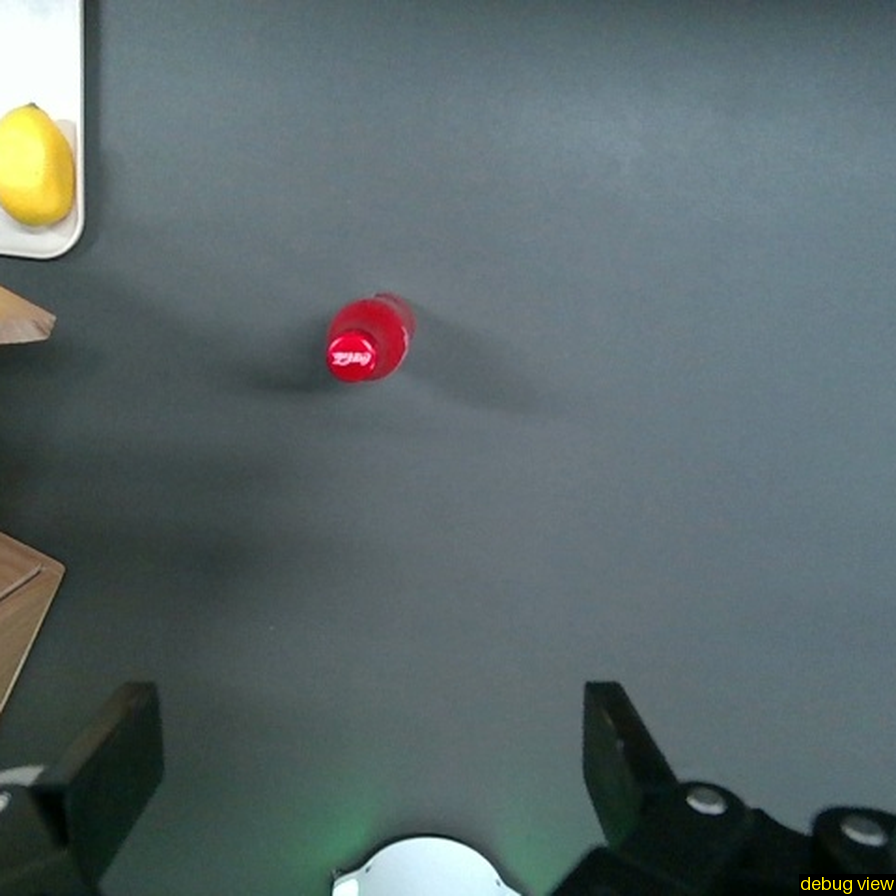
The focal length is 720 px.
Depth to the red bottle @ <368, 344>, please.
Its depth is about 39.0 centimeters.

